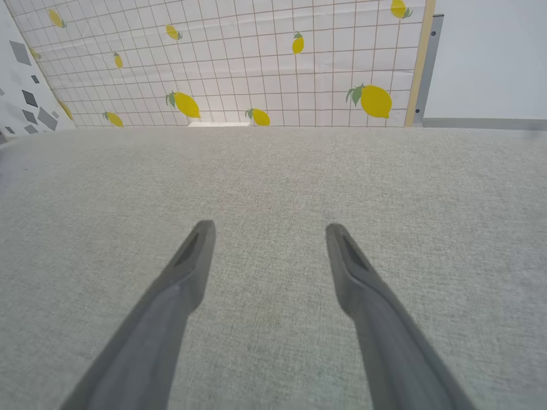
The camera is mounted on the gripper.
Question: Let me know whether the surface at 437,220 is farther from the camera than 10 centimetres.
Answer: yes

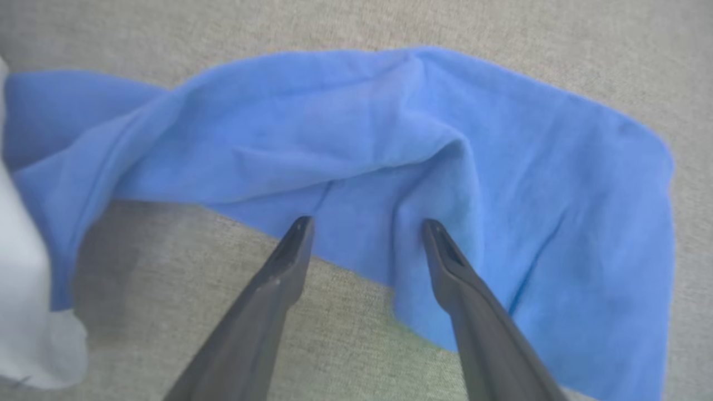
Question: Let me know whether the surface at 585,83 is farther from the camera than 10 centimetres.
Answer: yes

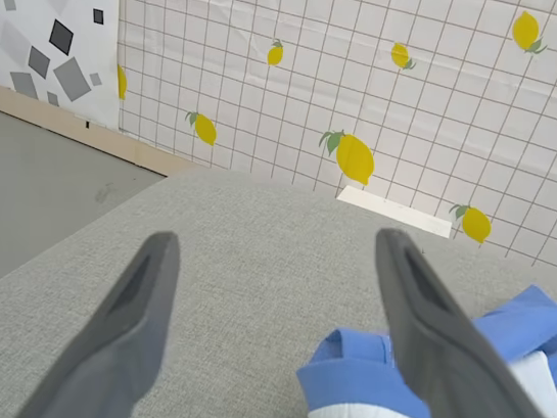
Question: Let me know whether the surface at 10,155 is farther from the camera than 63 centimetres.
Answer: yes

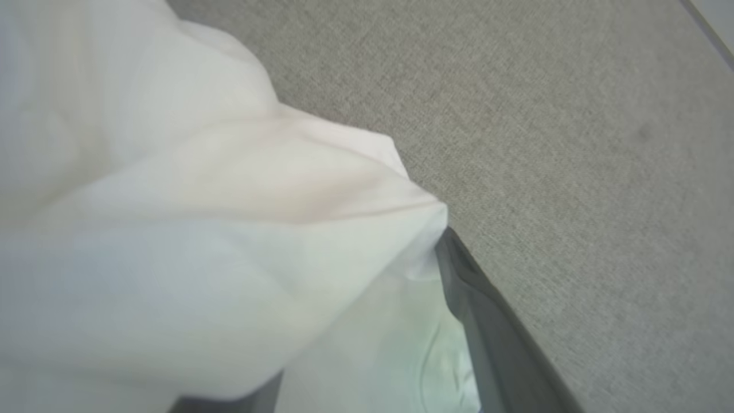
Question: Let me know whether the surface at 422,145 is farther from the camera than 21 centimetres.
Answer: no

